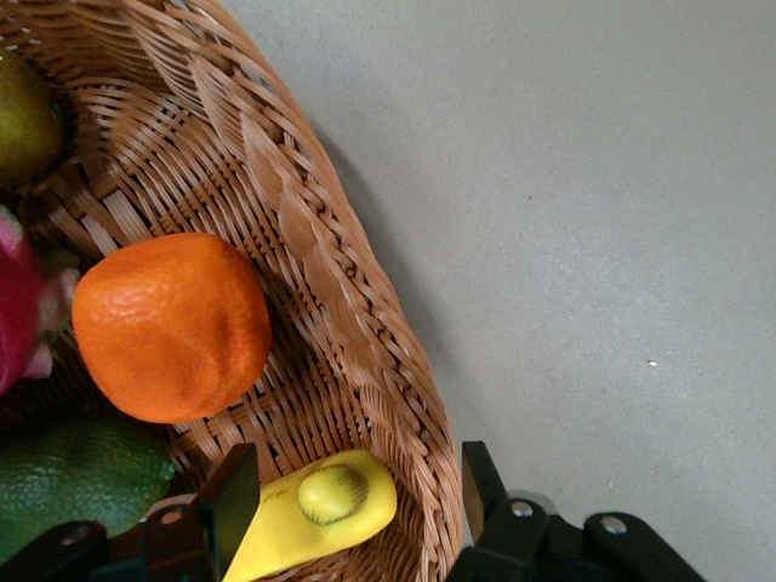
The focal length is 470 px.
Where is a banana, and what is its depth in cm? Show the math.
Position in the image: (309, 515)
Edges: (289, 474), (318, 556)
Apparent size = √((318 - 289)² + (556 - 474)²) = 87 px
Actual size ≈ 3.5 cm
Distance from the camera = focal length × actual size / apparent size = 470 × 3.5 / 87 = 18.9 cm
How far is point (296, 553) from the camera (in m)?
0.189
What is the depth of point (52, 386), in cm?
23.0
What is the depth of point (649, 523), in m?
0.239
